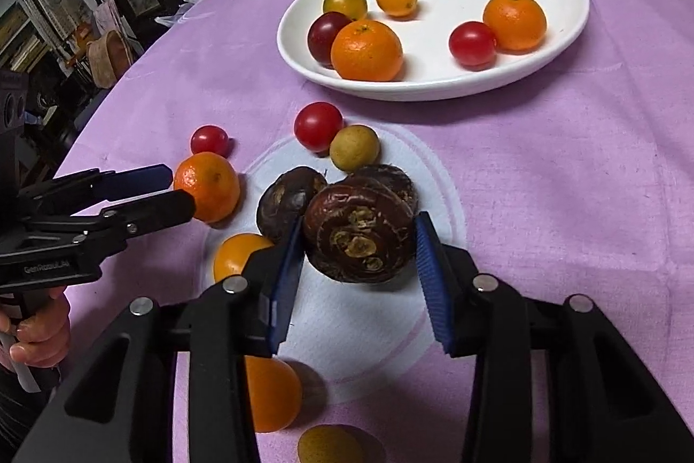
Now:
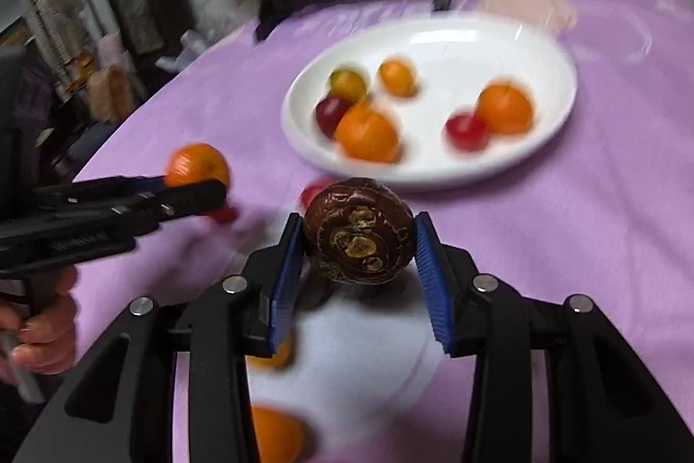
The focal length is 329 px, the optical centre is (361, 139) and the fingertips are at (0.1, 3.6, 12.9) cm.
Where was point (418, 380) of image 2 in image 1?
[417, 343]
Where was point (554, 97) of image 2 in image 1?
[565, 12]
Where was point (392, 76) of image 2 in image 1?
out of view
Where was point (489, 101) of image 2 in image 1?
[496, 12]
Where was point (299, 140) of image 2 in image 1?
[293, 68]
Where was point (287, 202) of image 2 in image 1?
[283, 134]
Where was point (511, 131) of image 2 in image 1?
[521, 45]
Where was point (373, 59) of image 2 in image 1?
out of view
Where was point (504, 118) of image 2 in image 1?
[513, 30]
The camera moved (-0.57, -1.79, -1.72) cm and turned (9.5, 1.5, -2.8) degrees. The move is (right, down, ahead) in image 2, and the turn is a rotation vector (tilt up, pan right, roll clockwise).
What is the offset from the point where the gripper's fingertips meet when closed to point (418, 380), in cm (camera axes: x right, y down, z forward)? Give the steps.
Same point in image 1: (417, 343)
Lens distortion: too large to triangulate
Depth ≈ 12.4 cm
Right of the camera ≈ 2.7 cm
Down from the camera ≈ 11.5 cm
Offset = (right, down, depth) - fingertips = (2.7, 11.5, 12.4) - (0.1, 3.6, 12.9) = (2.6, 7.9, -0.5) cm
Would closing now pinch that exact spot? no
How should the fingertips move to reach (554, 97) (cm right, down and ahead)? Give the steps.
Same point in image 1: (565, 12)
Lens distortion: too large to triangulate
Depth ≈ 22.7 cm
Right of the camera ≈ 15.2 cm
Down from the camera ≈ -3.3 cm
Offset = (right, down, depth) - fingertips = (15.2, -3.3, 22.7) - (0.1, 3.6, 12.9) = (15.1, -6.9, 9.8) cm
Would closing now pinch that exact spot? no
